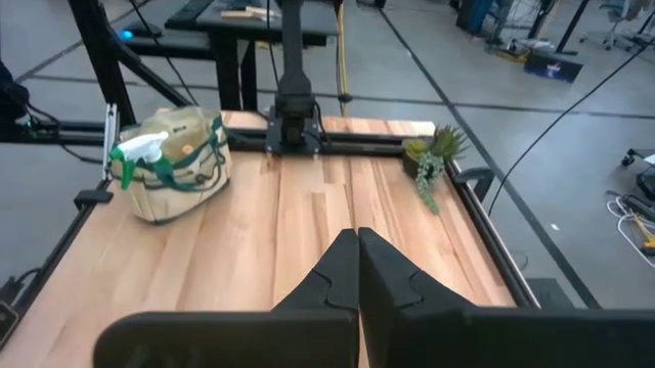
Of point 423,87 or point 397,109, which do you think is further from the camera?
point 423,87

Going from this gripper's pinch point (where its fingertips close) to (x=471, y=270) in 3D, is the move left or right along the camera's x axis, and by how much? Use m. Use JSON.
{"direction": "right", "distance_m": 0.247}

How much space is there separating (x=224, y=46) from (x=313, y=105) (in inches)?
22.53

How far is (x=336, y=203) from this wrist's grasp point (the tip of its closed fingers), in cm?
56.6

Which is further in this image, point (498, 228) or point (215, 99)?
point (215, 99)

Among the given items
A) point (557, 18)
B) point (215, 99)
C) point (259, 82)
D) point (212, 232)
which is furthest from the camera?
point (557, 18)

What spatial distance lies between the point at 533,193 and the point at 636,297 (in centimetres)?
77.2

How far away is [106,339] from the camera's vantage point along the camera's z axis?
0.04m

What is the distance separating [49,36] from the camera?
3371 millimetres

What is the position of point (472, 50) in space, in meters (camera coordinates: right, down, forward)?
(1.953, -1.790, 4.361)

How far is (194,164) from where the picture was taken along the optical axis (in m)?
0.54

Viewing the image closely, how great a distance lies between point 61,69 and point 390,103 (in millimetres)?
2910

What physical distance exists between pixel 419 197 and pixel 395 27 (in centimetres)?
487.8

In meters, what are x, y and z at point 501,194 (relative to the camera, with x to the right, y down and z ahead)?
(1.158, 0.058, 2.156)

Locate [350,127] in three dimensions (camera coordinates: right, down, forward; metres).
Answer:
(0.070, -0.158, 0.894)

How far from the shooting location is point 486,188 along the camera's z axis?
0.76 m

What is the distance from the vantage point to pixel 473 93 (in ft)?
10.90

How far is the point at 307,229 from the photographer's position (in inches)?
24.30

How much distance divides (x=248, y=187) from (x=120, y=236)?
0.796 feet

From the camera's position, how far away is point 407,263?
0.254 feet

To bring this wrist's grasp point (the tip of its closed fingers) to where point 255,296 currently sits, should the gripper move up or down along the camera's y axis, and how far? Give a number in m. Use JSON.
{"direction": "down", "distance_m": 0.151}

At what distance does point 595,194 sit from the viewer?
88.24 inches

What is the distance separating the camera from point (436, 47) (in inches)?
169.47

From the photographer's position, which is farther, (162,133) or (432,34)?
(432,34)

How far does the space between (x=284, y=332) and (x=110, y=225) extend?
0.66 metres

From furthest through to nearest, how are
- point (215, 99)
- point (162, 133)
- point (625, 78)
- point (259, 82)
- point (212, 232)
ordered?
point (625, 78) > point (259, 82) > point (215, 99) > point (212, 232) > point (162, 133)

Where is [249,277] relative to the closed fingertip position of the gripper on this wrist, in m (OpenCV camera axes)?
(-0.131, 0.128, 0.420)
